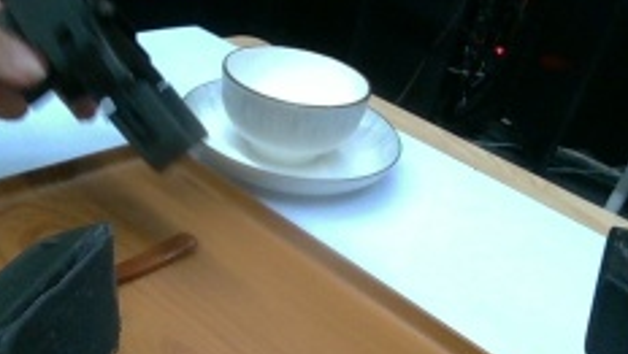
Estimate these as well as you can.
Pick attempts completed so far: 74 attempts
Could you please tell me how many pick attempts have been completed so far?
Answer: 74 attempts
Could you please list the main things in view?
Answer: Cup, saucer, tray, brown handle-like stick, dark gripper parts, part of a hand
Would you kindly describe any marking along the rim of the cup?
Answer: The cup has a thin dark line running around its rim.
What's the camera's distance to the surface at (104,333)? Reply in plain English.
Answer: The surface at (104,333) has a depth from the camera of 81 mm.
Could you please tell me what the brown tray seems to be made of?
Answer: Wood
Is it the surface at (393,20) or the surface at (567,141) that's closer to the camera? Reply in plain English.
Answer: In this photo, of the surface at (393,20) and the surface at (567,141), the one closer to the camera is the surface at (393,20).
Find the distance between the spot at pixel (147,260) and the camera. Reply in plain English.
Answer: Along the camera's viewing axis, the spot at pixel (147,260) is 332 mm out.
